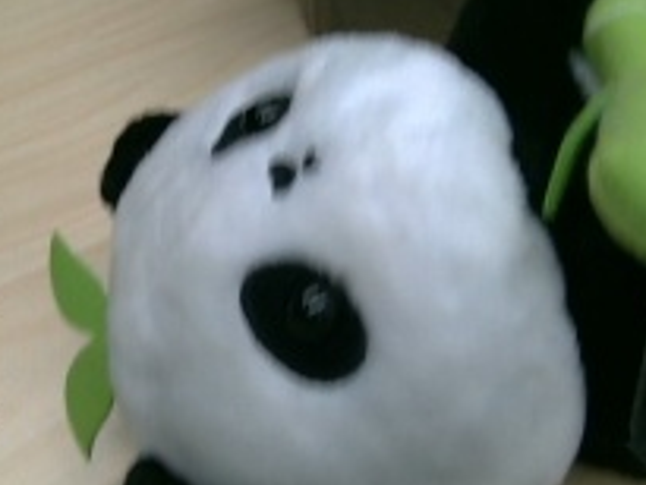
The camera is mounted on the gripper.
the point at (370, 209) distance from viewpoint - 12.8 cm
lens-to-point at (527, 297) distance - 13.2 cm
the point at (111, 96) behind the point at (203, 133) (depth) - 15.5 cm
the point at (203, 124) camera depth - 17.1 cm
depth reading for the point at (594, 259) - 14.6 cm
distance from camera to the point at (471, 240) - 12.7 cm
